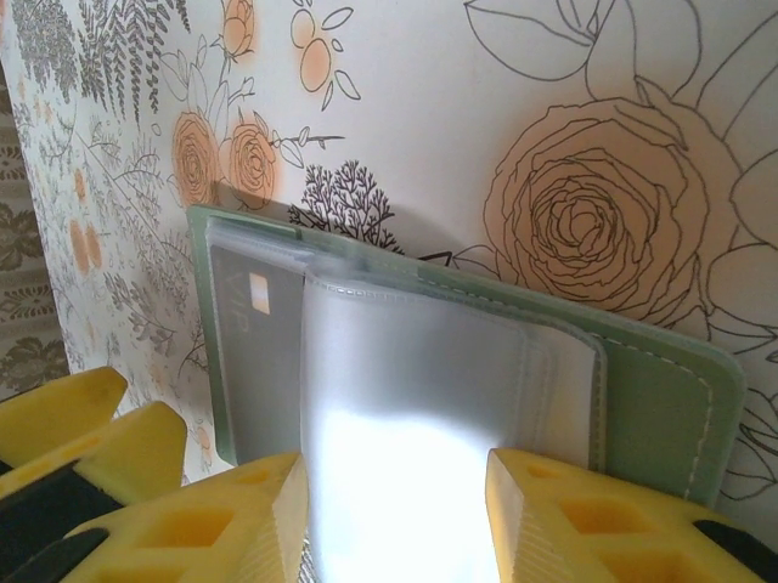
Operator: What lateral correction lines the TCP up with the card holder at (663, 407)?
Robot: 4.1 cm right
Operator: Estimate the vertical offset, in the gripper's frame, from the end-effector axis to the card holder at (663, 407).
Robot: 2.4 cm up
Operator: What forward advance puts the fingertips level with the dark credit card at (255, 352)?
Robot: 5.2 cm
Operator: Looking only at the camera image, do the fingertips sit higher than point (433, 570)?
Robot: yes
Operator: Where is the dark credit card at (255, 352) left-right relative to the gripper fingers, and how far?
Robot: 4.2 cm left
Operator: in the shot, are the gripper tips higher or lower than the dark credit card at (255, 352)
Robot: lower
